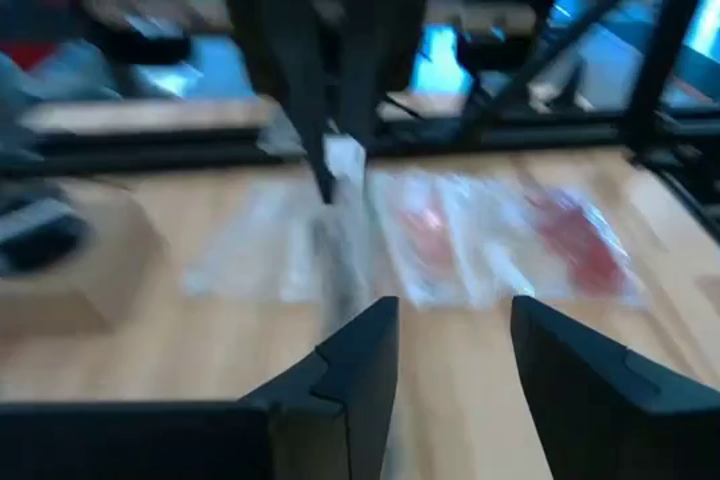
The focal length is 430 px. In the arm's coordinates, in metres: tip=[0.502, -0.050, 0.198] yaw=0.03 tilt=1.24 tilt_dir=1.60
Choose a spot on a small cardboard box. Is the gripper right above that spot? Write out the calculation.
Small cardboard box: at (72, 299)
Spot straight below the gripper: below the image
Offset right in the image ≈ -0.256 m
Offset up in the image ≈ 0.138 m
Image right, in the arm's axes = (cos(yaw), sin(yaw)) = (cos(0.03), sin(0.03)) = (1.000, 0.030)
Image up, in the arm's axes = (-sin(yaw), cos(yaw)) = (-0.030, 1.000)
Move = offset right × image right + offset up × image up = -0.256 × (1.000, 0.030) + 0.138 × (-0.030, 1.000) = (-0.260, 0.130) m
New position = tip + move = (0.502, -0.050) + (-0.260, 0.130) = (0.242, 0.080) m
Length of the move = √((-0.260)² + 0.130²) = 0.291 m
Lined up (within 0.02 m)? 0.291 ≥ 0.02, so no
